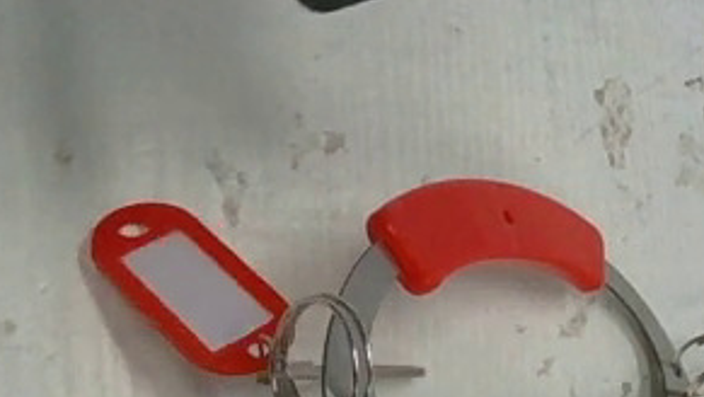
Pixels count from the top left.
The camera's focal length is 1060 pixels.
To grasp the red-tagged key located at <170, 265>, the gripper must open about 21 mm.
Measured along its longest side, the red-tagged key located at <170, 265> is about 42 mm.
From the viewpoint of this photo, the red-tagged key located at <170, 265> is 205 mm away.
